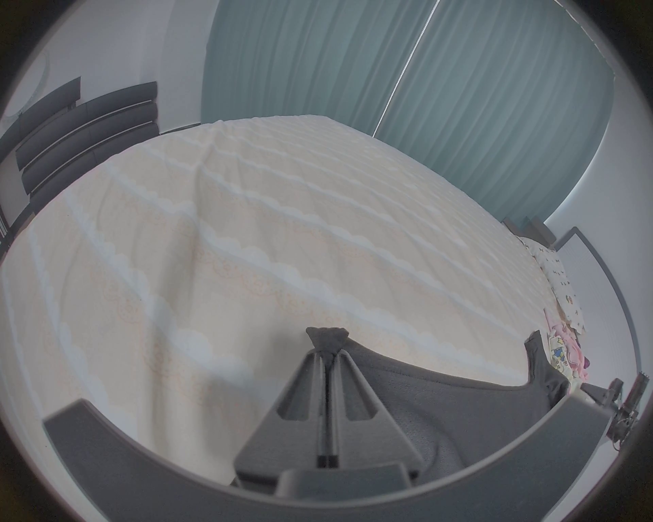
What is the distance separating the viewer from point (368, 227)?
212 millimetres

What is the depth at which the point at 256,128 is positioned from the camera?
1.183 feet

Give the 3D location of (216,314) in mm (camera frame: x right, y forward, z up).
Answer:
(-70, 101, -35)

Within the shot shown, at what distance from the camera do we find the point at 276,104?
1.101 metres

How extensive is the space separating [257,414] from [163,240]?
146 mm

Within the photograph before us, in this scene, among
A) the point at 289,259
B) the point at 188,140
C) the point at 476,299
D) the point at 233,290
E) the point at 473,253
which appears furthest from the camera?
the point at 473,253

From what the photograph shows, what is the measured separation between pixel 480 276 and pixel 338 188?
28.9 cm

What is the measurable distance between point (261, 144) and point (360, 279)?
0.327 metres

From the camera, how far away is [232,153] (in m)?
0.241

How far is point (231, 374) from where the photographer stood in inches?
3.26

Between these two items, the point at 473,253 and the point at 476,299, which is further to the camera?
the point at 473,253

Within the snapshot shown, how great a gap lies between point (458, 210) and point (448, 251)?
342 mm

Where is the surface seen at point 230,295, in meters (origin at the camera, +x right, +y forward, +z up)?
(-0.065, 0.111, -0.024)

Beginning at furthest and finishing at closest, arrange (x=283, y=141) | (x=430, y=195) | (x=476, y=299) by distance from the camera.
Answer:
1. (x=430, y=195)
2. (x=283, y=141)
3. (x=476, y=299)

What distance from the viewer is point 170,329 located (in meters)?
0.082

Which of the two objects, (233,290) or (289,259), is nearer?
(233,290)

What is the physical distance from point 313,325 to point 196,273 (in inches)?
3.65

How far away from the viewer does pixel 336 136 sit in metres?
0.528

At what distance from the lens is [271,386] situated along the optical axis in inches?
3.39

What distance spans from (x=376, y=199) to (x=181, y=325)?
11.43 inches

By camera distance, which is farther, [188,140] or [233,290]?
[188,140]

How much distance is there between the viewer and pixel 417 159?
1.081m

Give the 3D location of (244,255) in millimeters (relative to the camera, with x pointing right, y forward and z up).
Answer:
(-65, 135, 4)
